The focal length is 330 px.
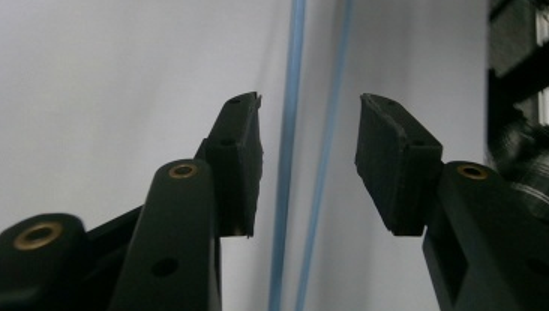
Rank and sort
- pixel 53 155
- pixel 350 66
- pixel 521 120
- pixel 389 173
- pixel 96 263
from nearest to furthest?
pixel 96 263 < pixel 389 173 < pixel 53 155 < pixel 350 66 < pixel 521 120

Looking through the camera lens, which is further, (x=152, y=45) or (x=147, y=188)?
(x=152, y=45)

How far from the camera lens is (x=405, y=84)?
275 millimetres

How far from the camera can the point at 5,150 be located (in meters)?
0.211

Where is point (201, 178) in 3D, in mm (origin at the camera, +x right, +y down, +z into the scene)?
(-17, 5, 79)

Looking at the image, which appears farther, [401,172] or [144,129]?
[144,129]

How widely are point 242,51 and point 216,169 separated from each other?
0.190m

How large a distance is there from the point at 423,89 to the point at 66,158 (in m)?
0.279

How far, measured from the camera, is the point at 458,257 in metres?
0.074

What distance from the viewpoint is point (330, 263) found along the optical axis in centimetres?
23.1

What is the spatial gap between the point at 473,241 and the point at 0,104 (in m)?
0.271

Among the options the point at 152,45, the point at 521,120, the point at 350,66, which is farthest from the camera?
the point at 521,120

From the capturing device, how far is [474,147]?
274 millimetres

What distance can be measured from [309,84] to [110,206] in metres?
0.168

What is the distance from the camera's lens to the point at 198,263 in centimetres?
5.5

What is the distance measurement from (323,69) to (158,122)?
135 millimetres

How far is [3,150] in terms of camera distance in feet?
0.693

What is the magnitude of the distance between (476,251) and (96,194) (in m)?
0.218

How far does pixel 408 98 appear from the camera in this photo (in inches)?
10.75

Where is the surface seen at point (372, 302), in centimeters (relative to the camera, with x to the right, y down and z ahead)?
(7.0, 10.5, 23.0)

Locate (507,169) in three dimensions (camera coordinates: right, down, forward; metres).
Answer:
(0.243, 0.014, 0.325)

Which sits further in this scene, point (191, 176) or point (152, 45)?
point (152, 45)

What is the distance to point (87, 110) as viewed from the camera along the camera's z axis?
225mm
